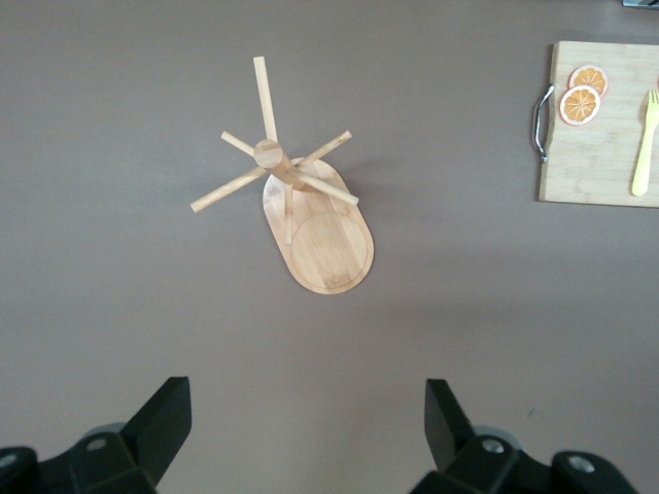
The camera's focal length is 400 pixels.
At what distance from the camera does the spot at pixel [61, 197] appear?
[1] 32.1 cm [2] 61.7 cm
[2]
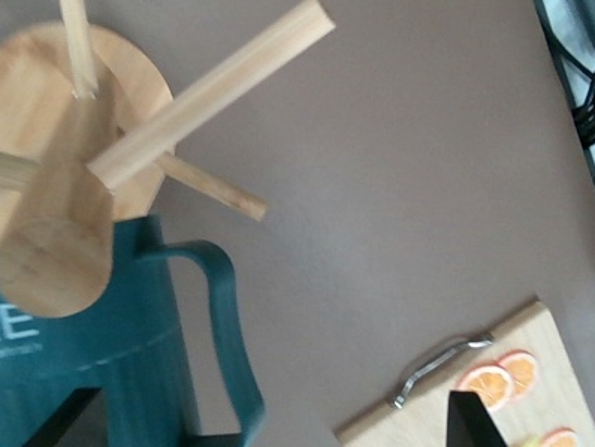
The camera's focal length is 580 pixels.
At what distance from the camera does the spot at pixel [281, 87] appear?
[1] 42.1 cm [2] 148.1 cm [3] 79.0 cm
[1]
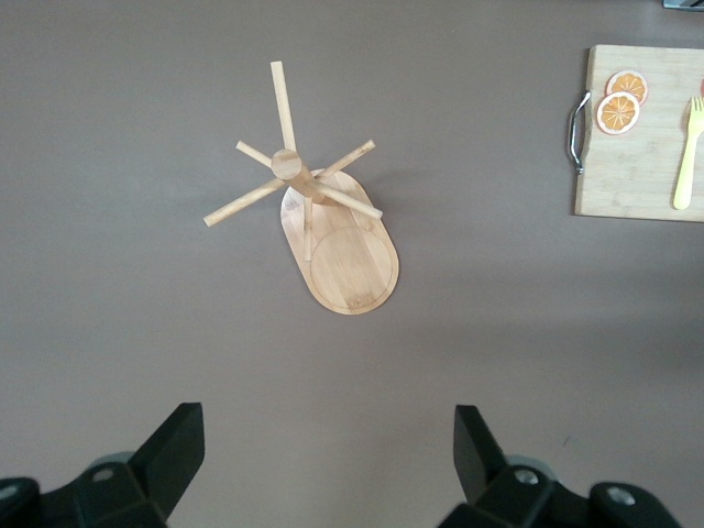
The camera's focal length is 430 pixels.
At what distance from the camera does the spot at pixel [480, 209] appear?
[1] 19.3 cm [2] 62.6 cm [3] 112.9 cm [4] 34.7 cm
[2]
